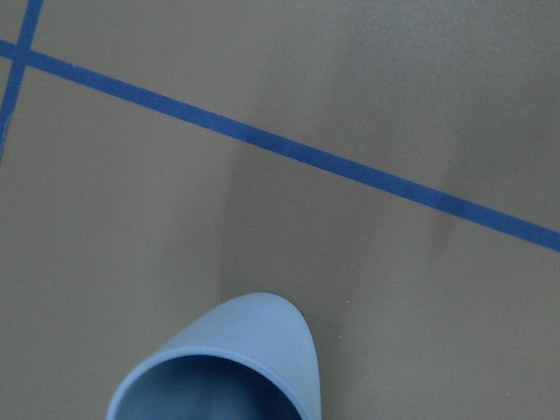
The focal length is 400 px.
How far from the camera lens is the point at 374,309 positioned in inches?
9.31

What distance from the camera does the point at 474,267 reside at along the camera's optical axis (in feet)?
0.741

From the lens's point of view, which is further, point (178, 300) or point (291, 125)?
point (178, 300)

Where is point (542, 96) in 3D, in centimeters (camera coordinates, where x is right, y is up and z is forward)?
(13.8, 5.9, 21.2)

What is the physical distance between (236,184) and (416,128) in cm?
10.7

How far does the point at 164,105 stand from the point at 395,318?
0.186 metres

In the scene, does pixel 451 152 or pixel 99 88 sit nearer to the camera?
pixel 451 152

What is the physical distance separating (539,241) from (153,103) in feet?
0.765

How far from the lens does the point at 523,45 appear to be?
0.211 meters

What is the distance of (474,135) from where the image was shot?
21.9 cm

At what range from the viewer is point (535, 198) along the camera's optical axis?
218 mm

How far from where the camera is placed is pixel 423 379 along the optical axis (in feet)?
0.776

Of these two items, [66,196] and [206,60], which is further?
[66,196]

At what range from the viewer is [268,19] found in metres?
0.229

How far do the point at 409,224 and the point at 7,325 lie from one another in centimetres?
27.3

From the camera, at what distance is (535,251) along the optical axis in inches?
8.68

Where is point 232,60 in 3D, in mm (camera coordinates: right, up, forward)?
(-28, 86, 234)

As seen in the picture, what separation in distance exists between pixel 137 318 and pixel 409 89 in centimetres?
21.5

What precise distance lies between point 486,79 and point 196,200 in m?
0.176

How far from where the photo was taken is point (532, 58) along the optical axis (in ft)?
0.693

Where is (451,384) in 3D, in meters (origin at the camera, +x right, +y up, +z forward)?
(0.099, -0.103, 0.235)
